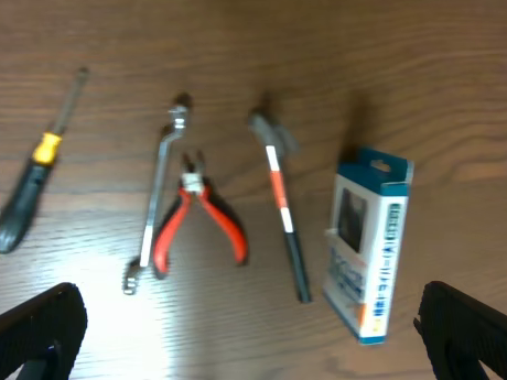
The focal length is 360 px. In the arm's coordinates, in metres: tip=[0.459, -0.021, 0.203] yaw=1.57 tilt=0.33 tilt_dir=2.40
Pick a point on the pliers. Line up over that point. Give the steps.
Pliers: at (195, 185)
Where the gripper would land: (189, 177)
Error right in the image ≈ 0.005 m
Error up in the image ≈ -0.006 m
Image right, in the arm's axes = (cos(yaw), sin(yaw)) = (cos(1.57), sin(1.57)) = (0.001, 1.000)
Image up, in the arm's axes = (-sin(yaw), cos(yaw)) = (-1.000, 0.001)
Move = error right × image right + error up × image up = 0.005 × (0.001, 1.000) + (-0.006) × (-1.000, 0.001) = (0.006, 0.005) m
Goal = tip + move = (0.459, -0.021) + (0.006, 0.005) = (0.465, -0.016) m
Distance to move = √(0.006² + 0.005²) = 0.008 m
Already lined up (within 0.02 m)? 0.008 < 0.02, so yes
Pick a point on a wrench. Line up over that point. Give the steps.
Wrench: at (180, 110)
Where the gripper would land: (189, 177)
Error right in the image ≈ -0.006 m
Error up in the image ≈ 0.053 m
Image right, in the arm's axes = (cos(yaw), sin(yaw)) = (cos(1.57), sin(1.57)) = (0.001, 1.000)
Image up, in the arm's axes = (-sin(yaw), cos(yaw)) = (-1.000, 0.001)
Move = error right × image right + error up × image up = -0.006 × (0.001, 1.000) + 0.053 × (-1.000, 0.001) = (-0.053, -0.006) m
Goal = tip + move = (0.459, -0.021) + (-0.053, -0.006) = (0.406, -0.027) m
Distance to move = √((-0.053)² + (-0.006)²) = 0.053 m
Already lined up (within 0.02 m)? 0.053 ≥ 0.02, so no
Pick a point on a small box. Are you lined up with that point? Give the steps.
Small box: at (371, 188)
Where the gripper would land: (189, 177)
Error right in the image ≈ 0.129 m
Error up in the image ≈ -0.003 m
Image right, in the arm's axes = (cos(yaw), sin(yaw)) = (cos(1.57), sin(1.57)) = (0.001, 1.000)
Image up, in the arm's axes = (-sin(yaw), cos(yaw)) = (-1.000, 0.001)
Move = error right × image right + error up × image up = 0.129 × (0.001, 1.000) + (-0.003) × (-1.000, 0.001) = (0.003, 0.129) m
Goal = tip + move = (0.459, -0.021) + (0.003, 0.129) = (0.462, 0.108) m
Distance to move = √(0.003² + 0.129²) = 0.129 m
Lined up (within 0.02 m)? 0.129 ≥ 0.02, so no
